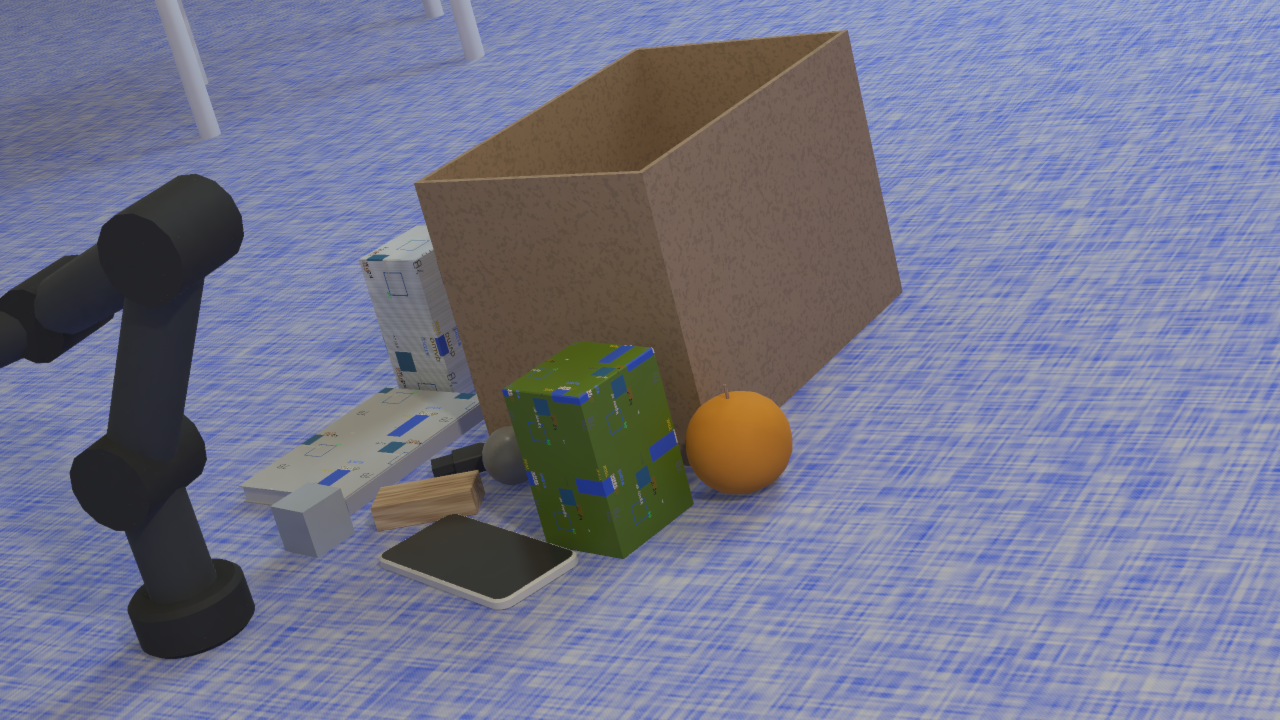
From the camera's point of view, which is nearer: pixel (384, 361) or the phone near (479, 561)? Tell me briefly.
The phone near (479, 561) is closer.
From the camera's point of view, which is nearer: the ball near (504, 457) or pixel (687, 654)? Tell me briefly.
Pixel (687, 654) is closer.
From the camera's point of view, which is nearer: pixel (687, 504) or pixel (1023, 681)? Tell me briefly.
Pixel (1023, 681) is closer.
Straight-line distance, the plug near (459, 461) to pixel (456, 187)? Give it in meters. Tell me briefly.
0.21m or so.
distance camera the plug near (459, 461)
Give it in meters. Tell me briefly.
Roughly 1.51m from the viewpoint.
Depth to the book near (370, 446), please. Give it in meters. Tell me briefly.
About 1.58m from the camera.
